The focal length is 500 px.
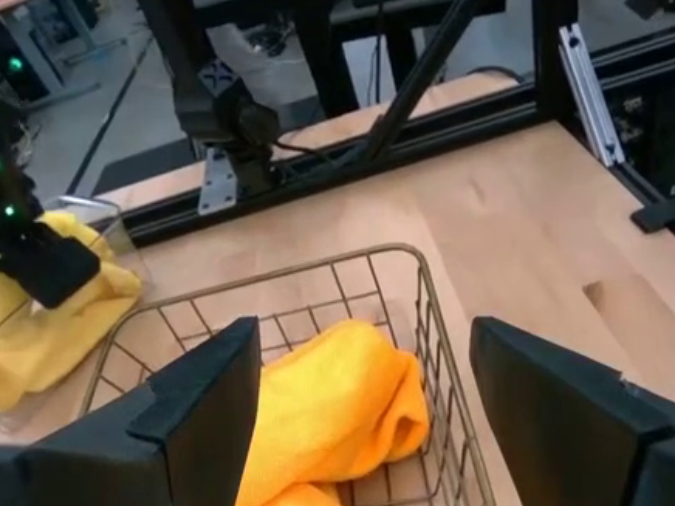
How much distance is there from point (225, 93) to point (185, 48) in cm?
5.8

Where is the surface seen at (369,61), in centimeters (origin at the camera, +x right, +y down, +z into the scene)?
(6.5, -40.0, 105.4)

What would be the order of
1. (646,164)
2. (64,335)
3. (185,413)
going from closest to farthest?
(185,413) < (64,335) < (646,164)

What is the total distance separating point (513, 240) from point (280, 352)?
24.6 cm

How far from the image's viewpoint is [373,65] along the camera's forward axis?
3.335 feet

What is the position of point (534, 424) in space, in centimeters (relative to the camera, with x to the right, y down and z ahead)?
(3.2, 2.8, 8.2)

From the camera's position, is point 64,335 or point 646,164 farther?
point 646,164

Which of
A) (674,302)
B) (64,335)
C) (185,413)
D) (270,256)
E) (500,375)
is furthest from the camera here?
(270,256)

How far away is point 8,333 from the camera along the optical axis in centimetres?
46.2

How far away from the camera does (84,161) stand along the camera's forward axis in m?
3.211

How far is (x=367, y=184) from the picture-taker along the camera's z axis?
0.625m

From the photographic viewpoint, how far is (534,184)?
0.539 metres

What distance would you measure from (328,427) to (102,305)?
34.1 centimetres

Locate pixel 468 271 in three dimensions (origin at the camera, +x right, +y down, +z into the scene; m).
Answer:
(0.122, 0.018, 0.474)

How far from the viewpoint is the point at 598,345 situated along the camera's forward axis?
381 millimetres

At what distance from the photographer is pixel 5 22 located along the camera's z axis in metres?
4.464

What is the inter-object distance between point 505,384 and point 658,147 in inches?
27.01

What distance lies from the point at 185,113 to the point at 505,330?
1.699 feet

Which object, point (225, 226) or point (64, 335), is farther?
point (225, 226)

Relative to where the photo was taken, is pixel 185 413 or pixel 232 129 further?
pixel 232 129

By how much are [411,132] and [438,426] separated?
1.330 ft

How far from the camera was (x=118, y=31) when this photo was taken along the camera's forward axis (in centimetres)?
516.6

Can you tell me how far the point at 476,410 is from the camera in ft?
1.204
